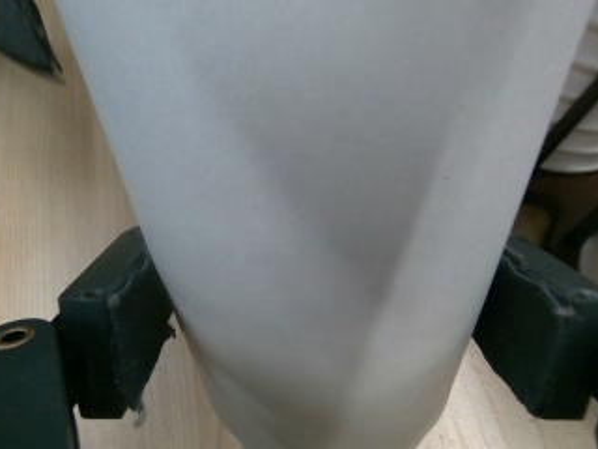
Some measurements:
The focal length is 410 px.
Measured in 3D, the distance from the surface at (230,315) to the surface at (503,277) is 2.1 inches.
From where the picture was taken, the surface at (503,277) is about 3.2 inches away.
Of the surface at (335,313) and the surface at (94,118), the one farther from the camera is the surface at (94,118).
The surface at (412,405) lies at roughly 3.2 inches from the camera.
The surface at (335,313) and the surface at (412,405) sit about 1.3 inches from each other.
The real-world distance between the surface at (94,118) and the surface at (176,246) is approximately 8.4 inches.
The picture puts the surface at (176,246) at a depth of 2.4 inches.
